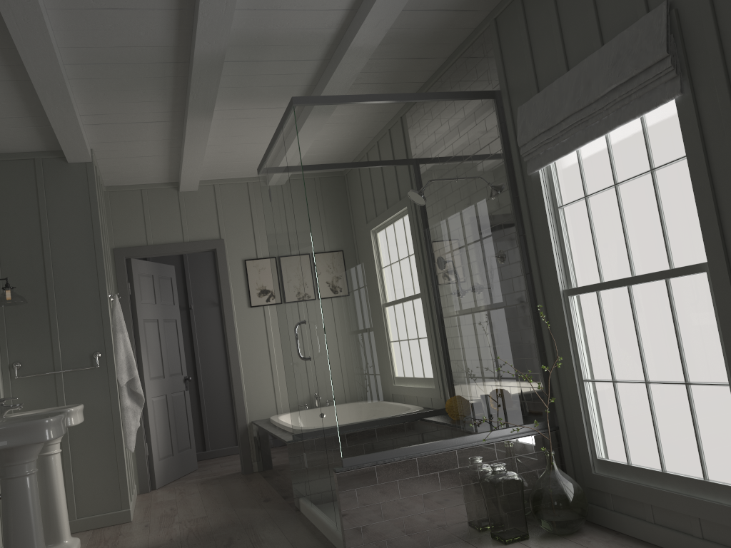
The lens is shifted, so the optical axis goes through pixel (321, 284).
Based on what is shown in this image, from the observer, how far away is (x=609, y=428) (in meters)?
3.00

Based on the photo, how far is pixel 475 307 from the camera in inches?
134

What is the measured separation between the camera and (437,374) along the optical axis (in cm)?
329

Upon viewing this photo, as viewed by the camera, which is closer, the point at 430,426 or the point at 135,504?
the point at 430,426

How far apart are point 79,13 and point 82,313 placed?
2.31m

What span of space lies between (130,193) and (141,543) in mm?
3184

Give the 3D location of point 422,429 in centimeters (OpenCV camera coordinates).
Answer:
(52, 75, 323)

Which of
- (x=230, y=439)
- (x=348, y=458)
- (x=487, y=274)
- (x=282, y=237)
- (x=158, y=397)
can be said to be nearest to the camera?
(x=348, y=458)

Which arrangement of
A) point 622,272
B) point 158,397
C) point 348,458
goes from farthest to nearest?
1. point 158,397
2. point 348,458
3. point 622,272

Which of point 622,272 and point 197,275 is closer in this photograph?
point 622,272

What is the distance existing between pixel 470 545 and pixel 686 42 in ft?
7.83

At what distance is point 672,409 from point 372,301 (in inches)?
56.0

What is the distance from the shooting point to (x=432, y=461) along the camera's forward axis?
318cm

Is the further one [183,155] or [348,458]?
[183,155]

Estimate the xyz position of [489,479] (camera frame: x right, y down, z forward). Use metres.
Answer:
(0.82, 0.95, 3.08)

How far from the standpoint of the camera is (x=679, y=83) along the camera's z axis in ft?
7.72

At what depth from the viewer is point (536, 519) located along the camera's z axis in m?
3.08

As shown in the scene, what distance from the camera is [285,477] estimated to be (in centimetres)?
442

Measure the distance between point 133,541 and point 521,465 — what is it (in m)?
2.45

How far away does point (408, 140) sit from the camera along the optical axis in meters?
3.43

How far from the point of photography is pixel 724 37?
2199 mm

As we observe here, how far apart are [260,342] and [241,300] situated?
45 cm

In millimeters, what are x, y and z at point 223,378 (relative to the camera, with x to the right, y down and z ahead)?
(-1112, 1070, 7132)
